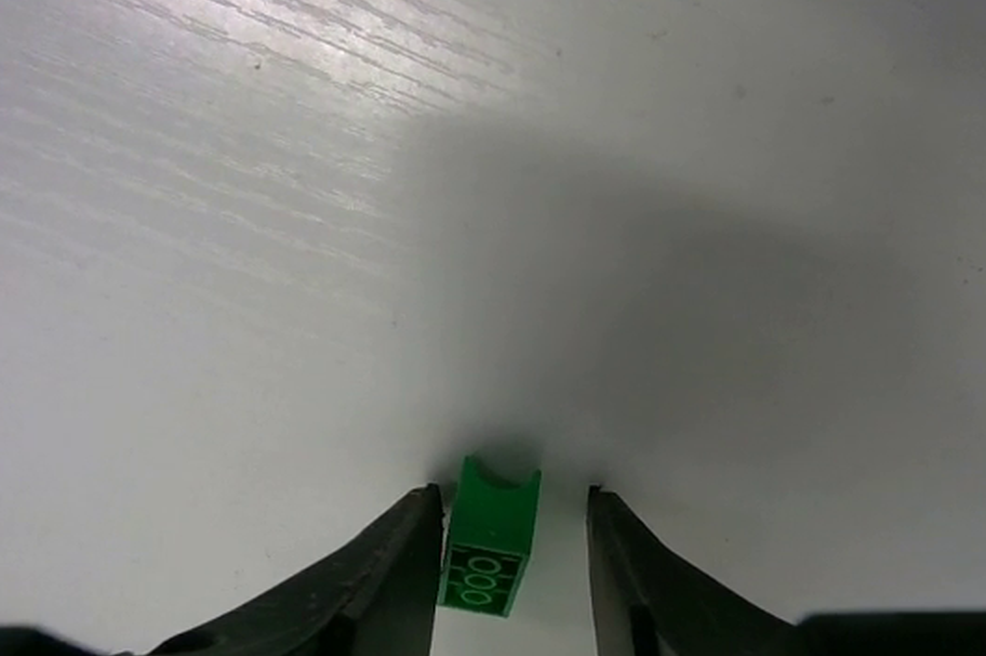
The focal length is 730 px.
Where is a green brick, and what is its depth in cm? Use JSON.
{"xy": [486, 541], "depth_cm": 13.4}
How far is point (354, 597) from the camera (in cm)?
9.0
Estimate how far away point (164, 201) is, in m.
0.12
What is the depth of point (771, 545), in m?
0.15
